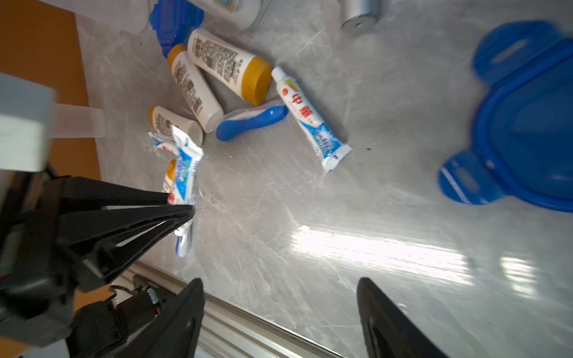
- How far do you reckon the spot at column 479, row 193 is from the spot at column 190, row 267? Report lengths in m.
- 0.392m.
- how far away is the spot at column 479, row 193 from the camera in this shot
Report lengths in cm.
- 13.1cm.
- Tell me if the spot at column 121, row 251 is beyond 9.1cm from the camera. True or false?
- True.
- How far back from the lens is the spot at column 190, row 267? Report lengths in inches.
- 14.0in.
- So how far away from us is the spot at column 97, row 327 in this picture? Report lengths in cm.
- 35.5cm.
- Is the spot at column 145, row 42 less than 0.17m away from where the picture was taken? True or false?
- False.
